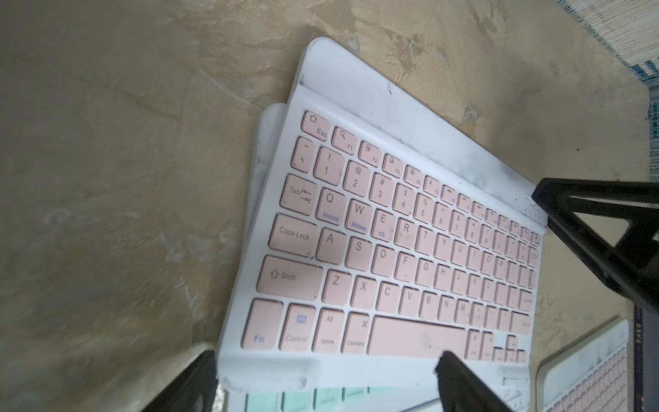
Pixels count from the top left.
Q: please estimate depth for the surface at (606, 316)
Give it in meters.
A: 0.321
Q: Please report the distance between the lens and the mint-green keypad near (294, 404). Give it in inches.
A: 4.7
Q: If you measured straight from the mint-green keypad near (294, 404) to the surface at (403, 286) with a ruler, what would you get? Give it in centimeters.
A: 7.5
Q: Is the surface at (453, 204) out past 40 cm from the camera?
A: No.
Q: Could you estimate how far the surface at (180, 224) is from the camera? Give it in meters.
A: 0.101
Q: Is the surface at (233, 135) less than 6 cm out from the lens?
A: No.
